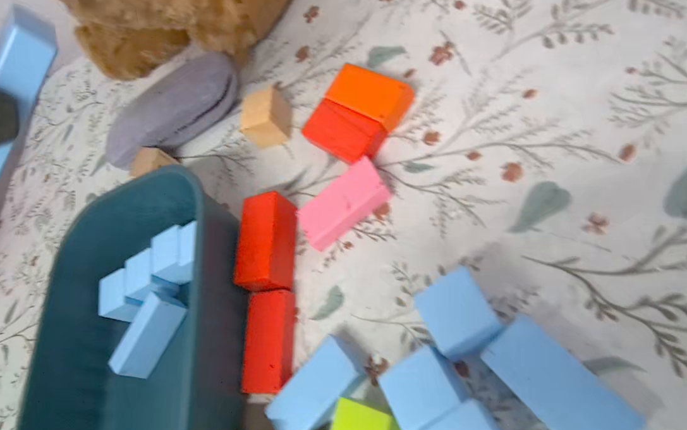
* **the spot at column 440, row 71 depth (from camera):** 30.0cm
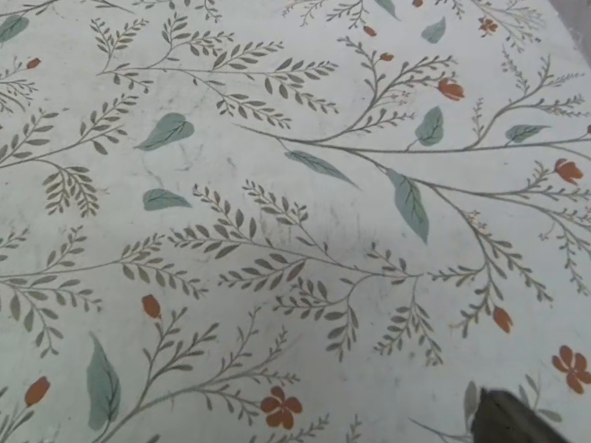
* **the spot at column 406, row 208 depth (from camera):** 26.4cm
